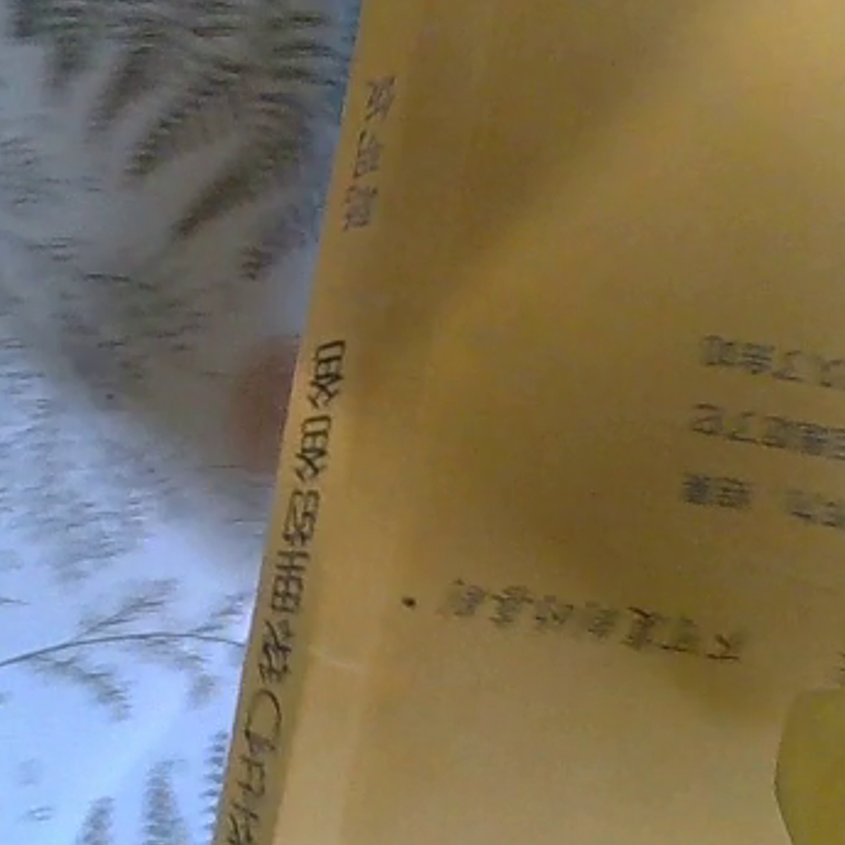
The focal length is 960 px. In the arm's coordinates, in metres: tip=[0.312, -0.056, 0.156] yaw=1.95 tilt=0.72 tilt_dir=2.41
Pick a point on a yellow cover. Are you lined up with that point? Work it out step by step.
Yellow cover: at (667, 415)
Where the gripper would land if lowered straight down: (287, 714)
Error right in the picture ≈ 0.039 m
Error up in the picture ≈ 0.028 m
Picture right, in the arm's axes = (cos(yaw), sin(yaw)) = (cos(1.95), sin(1.95)) = (-0.370, 0.929)
Picture up, in the arm's axes = (-sin(yaw), cos(yaw)) = (-0.929, -0.370)
Move = error right × picture right + error up × picture up = 0.039 × (-0.370, 0.929) + 0.028 × (-0.929, -0.370) = (-0.040, 0.026) m
Goal = tip + move = (0.312, -0.056) + (-0.040, 0.026) = (0.272, -0.030) m
Distance to move = √((-0.040)² + 0.026²) = 0.048 m
Lined up (within 0.02 m)? 0.048 ≥ 0.02, so no
